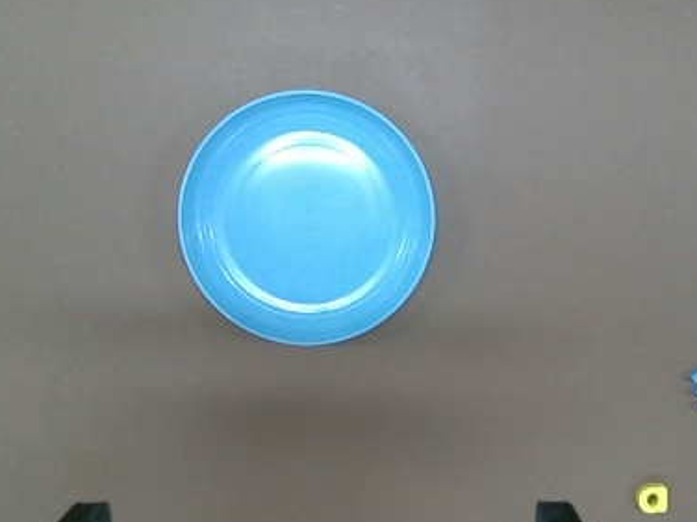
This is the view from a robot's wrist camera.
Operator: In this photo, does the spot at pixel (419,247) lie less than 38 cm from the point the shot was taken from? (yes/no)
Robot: no
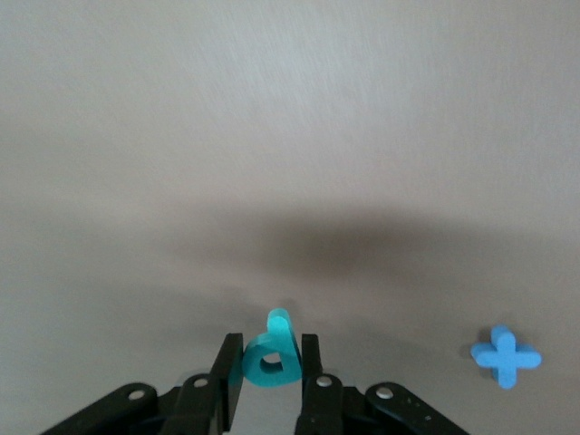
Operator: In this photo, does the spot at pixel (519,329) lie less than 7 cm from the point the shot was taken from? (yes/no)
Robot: no
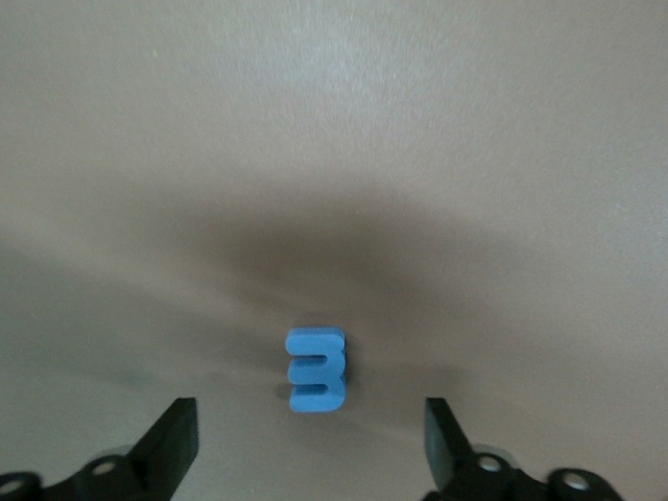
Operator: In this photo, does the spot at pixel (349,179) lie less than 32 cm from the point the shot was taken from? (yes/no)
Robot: yes
